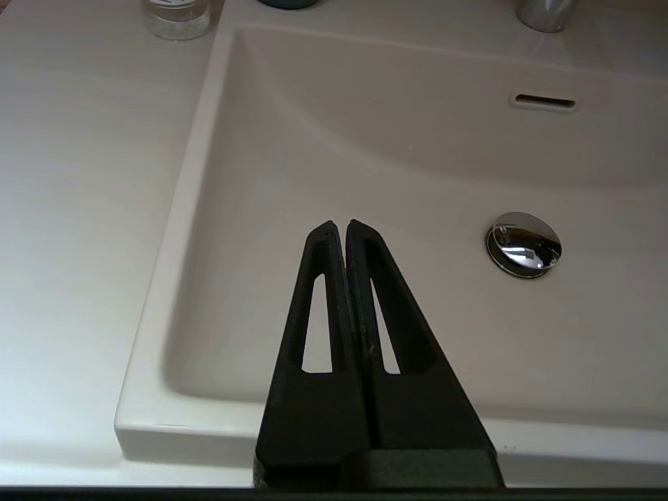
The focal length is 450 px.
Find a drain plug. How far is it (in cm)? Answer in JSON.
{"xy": [522, 239], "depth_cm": 40.0}
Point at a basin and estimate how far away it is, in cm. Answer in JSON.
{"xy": [417, 133], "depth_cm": 41.5}
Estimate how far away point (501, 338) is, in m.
0.365
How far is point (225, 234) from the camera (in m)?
0.314
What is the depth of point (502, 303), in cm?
38.2
